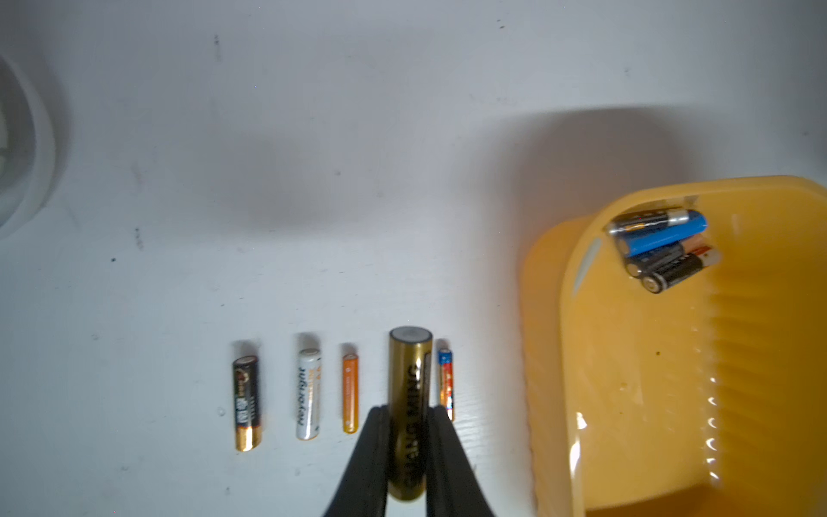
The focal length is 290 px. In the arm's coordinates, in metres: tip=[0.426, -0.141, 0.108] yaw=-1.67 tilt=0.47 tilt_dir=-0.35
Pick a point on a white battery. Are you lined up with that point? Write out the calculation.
White battery: pixel (308, 356)
Going straight down, the gripper lands at: (410, 417)
Error right in the picture ≈ -0.051 m
Error up in the picture ≈ -0.008 m, after correcting for the viewing angle (in raw pixels, the point is above the landing spot)
Picture right, in the arm's axes = (cos(yaw), sin(yaw)) = (cos(-1.67), sin(-1.67)) = (-0.099, -0.995)
Picture up, in the arm's axes = (-sin(yaw), cos(yaw)) = (0.995, -0.099)
Move = error right × picture right + error up × picture up = -0.051 × (-0.099, -0.995) + (-0.008) × (0.995, -0.099) = (-0.003, 0.052) m
New position = tip + move = (0.426, -0.141) + (-0.003, 0.052) = (0.423, -0.089) m
Length of the move = √((-0.003)² + 0.052²) = 0.052 m
Lined up (within 0.02 m)? 0.052 ≥ 0.02, so no
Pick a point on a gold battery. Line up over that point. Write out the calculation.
Gold battery: pixel (411, 340)
Going straight down, the gripper lands at: (410, 417)
Error right in the picture ≈ -0.002 m
Error up in the picture ≈ 0.028 m
Picture right, in the arm's axes = (cos(yaw), sin(yaw)) = (cos(-1.67), sin(-1.67)) = (-0.099, -0.995)
Picture up, in the arm's axes = (-sin(yaw), cos(yaw)) = (0.995, -0.099)
Move = error right × picture right + error up × picture up = -0.002 × (-0.099, -0.995) + 0.028 × (0.995, -0.099) = (0.028, -0.001) m
New position = tip + move = (0.426, -0.141) + (0.028, -0.001) = (0.454, -0.142) m
Length of the move = √(0.028² + (-0.001)²) = 0.028 m
Lined up before moving (within 0.02 m)? 0.028 ≥ 0.02, so no
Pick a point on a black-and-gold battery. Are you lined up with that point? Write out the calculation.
Black-and-gold battery: pixel (245, 367)
Going straight down, the gripper lands at: (410, 417)
Error right in the picture ≈ -0.086 m
Error up in the picture ≈ -0.013 m, after correcting for the viewing angle (in raw pixels, the point is above the landing spot)
Picture right, in the arm's axes = (cos(yaw), sin(yaw)) = (cos(-1.67), sin(-1.67)) = (-0.099, -0.995)
Picture up, in the arm's axes = (-sin(yaw), cos(yaw)) = (0.995, -0.099)
Move = error right × picture right + error up × picture up = -0.086 × (-0.099, -0.995) + (-0.013) × (0.995, -0.099) = (-0.004, 0.087) m
New position = tip + move = (0.426, -0.141) + (-0.004, 0.087) = (0.422, -0.054) m
Length of the move = √((-0.004)² + 0.087²) = 0.087 m
Lined up (within 0.02 m)? 0.087 ≥ 0.02, so no
